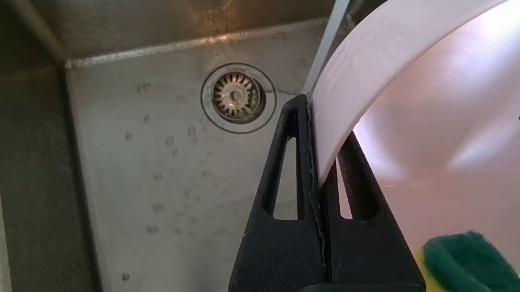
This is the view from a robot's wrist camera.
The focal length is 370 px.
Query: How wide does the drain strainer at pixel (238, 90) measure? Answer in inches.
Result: 4.6 in
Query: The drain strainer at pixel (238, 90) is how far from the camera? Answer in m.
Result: 0.584 m
